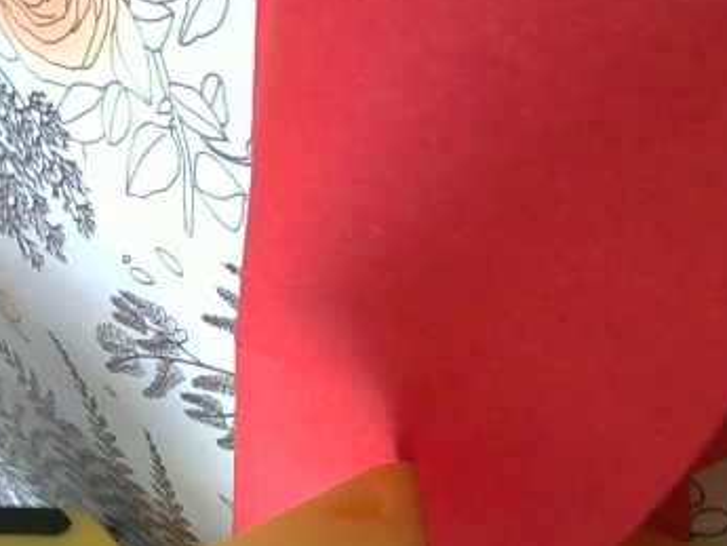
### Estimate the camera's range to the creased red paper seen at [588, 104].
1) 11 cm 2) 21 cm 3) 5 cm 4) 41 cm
3)

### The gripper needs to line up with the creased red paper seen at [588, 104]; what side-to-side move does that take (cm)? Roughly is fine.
Right by 1 cm.

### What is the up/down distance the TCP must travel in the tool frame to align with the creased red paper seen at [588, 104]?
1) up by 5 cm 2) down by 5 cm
1)

